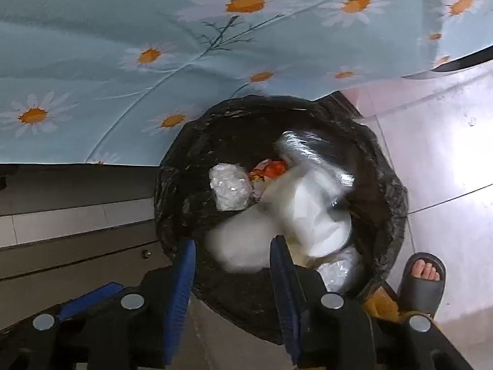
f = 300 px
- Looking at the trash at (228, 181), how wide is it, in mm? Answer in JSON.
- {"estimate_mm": 49}
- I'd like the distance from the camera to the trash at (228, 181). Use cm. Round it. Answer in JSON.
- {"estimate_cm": 36}
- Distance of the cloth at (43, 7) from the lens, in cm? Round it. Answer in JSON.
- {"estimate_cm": 10}
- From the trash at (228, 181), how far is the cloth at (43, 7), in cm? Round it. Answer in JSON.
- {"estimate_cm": 28}
